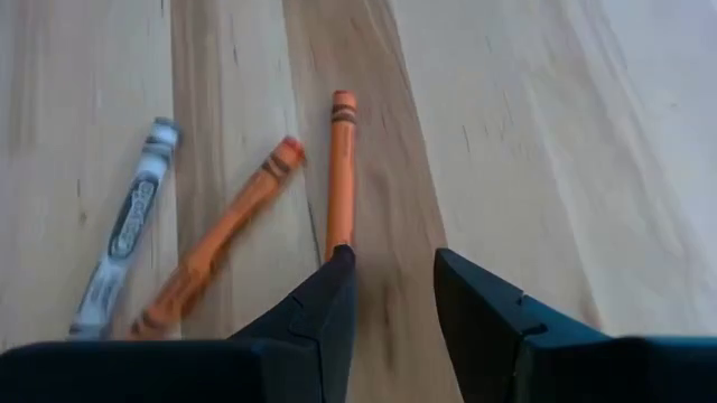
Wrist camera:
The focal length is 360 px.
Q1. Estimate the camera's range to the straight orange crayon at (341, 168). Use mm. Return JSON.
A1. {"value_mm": 124}

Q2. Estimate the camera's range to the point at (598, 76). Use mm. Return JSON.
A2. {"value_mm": 142}

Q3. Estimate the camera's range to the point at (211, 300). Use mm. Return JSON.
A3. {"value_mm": 115}

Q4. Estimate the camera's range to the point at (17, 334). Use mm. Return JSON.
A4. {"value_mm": 110}

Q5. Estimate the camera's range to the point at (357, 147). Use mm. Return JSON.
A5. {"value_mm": 130}

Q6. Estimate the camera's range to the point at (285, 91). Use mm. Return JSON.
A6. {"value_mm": 135}

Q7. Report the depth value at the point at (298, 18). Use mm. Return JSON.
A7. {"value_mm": 144}

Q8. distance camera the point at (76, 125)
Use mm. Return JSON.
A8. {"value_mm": 129}

